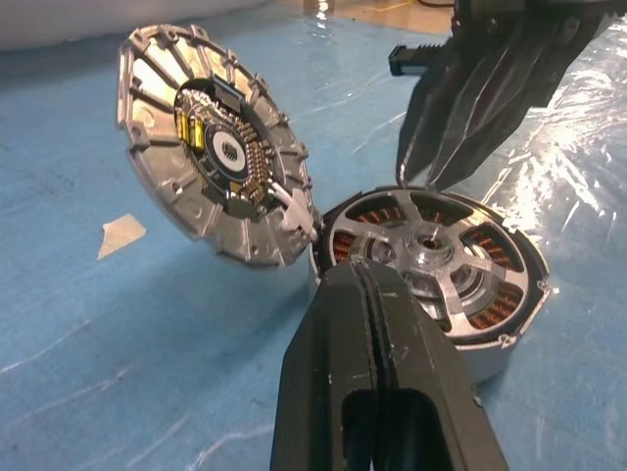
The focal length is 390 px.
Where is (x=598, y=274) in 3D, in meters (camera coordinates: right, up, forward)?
(0.143, -0.017, 0.192)

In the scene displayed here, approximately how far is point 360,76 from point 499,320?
14.60 inches

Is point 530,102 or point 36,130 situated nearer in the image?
point 530,102

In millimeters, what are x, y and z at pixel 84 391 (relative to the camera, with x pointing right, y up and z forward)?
(-87, -57, 143)

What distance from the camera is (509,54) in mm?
129

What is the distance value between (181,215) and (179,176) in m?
0.013

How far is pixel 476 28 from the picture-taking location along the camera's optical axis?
13.8 centimetres

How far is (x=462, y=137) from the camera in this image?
0.123 meters

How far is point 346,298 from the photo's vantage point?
7.7 cm

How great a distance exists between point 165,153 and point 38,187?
206mm

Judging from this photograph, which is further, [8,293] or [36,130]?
[36,130]

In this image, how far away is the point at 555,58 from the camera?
0.437ft

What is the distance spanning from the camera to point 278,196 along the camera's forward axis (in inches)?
5.93

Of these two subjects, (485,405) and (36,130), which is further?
(36,130)

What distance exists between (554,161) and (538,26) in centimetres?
18.5

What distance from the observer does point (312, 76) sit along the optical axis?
43.5cm

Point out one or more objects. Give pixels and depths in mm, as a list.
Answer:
- spoked rotor [427, 257]: 152 mm

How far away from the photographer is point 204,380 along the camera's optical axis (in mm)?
147
